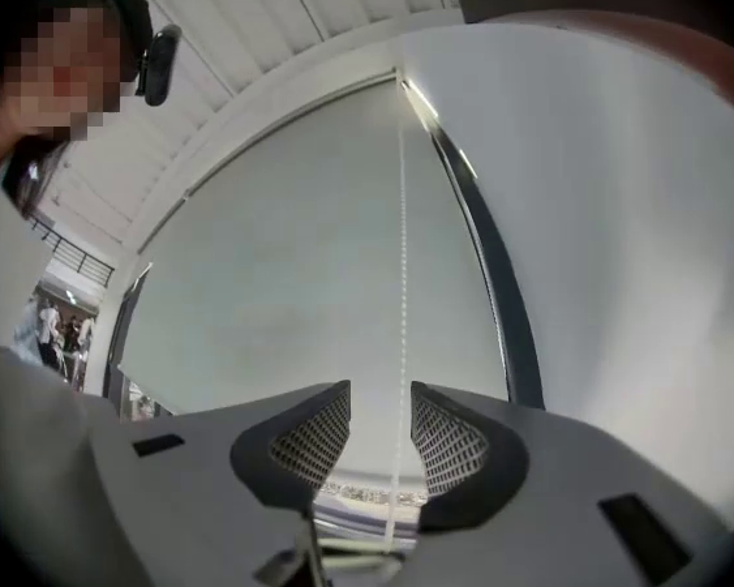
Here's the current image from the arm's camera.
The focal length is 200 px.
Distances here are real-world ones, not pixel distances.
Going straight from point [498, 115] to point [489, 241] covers 16.5 cm.
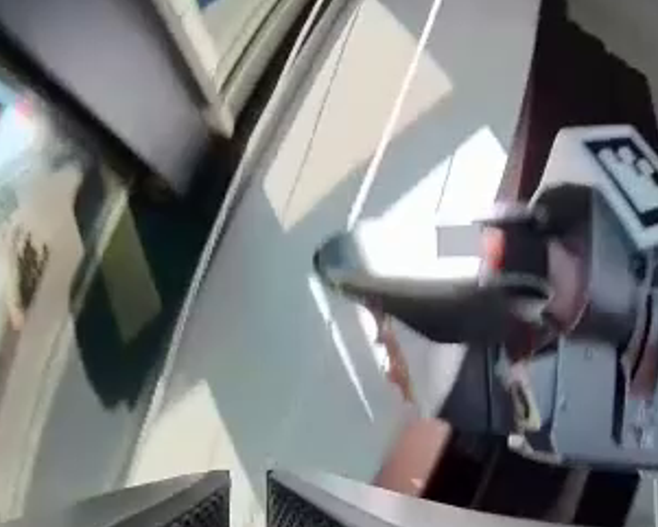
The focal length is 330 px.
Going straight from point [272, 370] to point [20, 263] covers 35.8 cm.
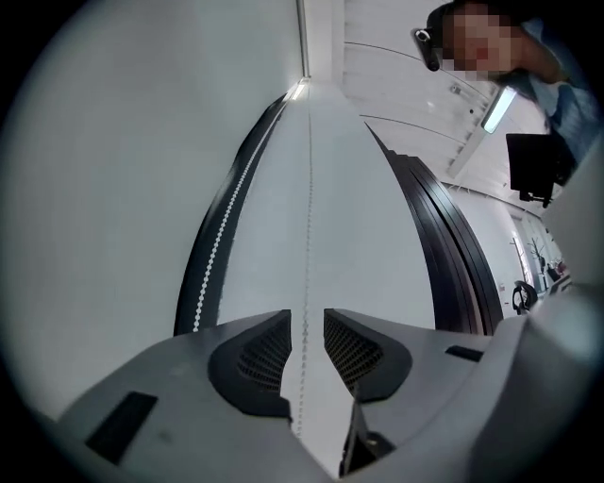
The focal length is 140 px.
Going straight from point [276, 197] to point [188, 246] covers 13.1 cm.
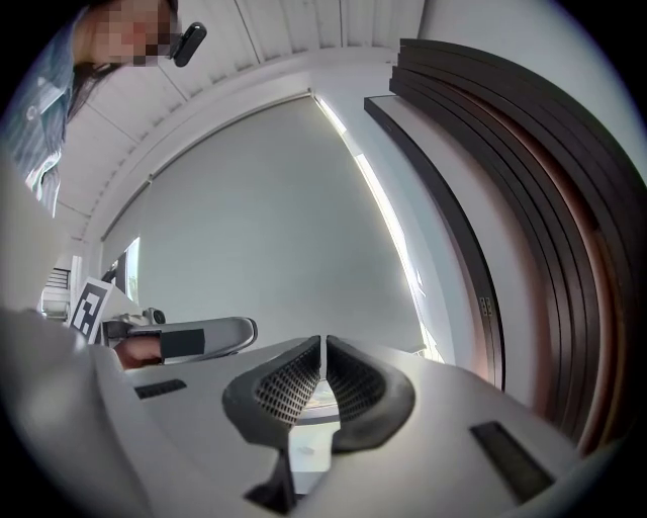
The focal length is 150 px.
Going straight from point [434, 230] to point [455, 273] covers 13.5 cm.
